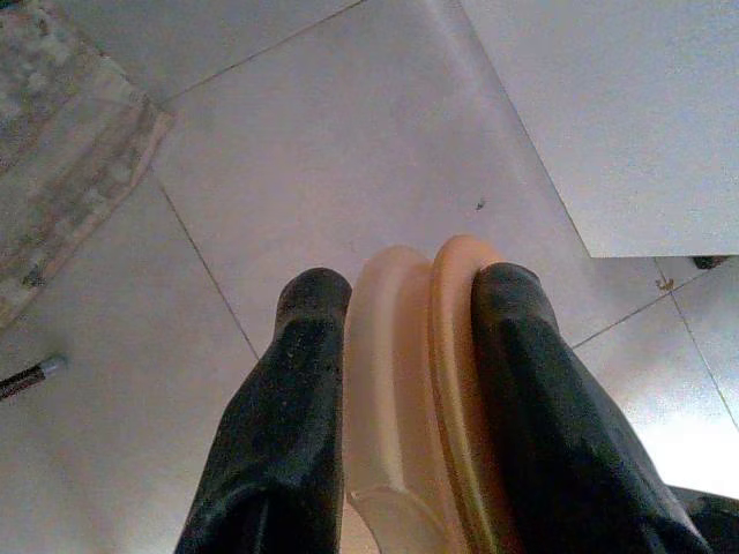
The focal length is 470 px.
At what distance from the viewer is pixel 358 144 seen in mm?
668

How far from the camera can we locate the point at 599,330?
686mm

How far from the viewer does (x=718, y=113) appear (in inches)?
15.29

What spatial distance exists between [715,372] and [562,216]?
13.01 inches

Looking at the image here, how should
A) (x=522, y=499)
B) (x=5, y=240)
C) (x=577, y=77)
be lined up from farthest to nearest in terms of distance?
1. (x=5, y=240)
2. (x=577, y=77)
3. (x=522, y=499)

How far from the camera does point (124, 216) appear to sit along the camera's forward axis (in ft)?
2.180

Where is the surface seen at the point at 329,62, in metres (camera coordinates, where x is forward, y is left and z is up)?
(0.663, 0.062, 0.301)

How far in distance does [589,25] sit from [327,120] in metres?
0.346

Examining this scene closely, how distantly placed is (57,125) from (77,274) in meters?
0.209

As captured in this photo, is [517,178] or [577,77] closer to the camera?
[577,77]

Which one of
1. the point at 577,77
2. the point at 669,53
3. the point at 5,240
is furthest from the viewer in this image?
the point at 5,240

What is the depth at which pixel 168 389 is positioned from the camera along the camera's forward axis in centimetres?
67.1

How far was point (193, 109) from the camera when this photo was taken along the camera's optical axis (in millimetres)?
661

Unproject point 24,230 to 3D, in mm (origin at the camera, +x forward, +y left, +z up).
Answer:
(658, 490, 64)

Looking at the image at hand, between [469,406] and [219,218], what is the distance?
0.651 m

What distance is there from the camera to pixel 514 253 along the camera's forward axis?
0.676 m

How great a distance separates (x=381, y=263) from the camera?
0.342ft

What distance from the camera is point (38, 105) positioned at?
649 millimetres

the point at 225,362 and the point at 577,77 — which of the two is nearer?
the point at 577,77

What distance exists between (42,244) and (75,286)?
2.97 inches

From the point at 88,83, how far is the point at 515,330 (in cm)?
76.9

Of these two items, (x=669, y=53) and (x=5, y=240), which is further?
(x=5, y=240)

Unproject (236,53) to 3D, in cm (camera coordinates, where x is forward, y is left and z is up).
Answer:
(65.8, 19.3, 31.2)
